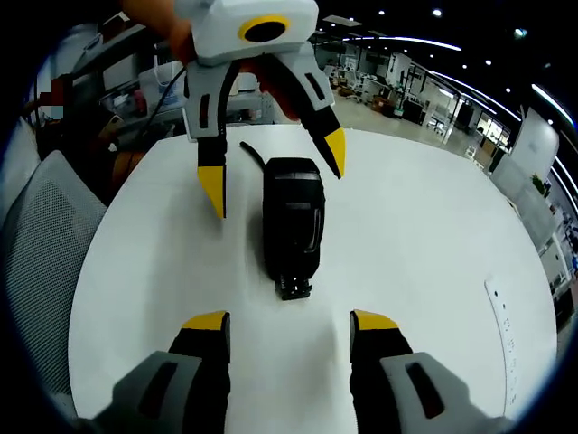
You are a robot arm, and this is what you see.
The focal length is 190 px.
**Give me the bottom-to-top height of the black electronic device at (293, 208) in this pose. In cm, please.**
8.4

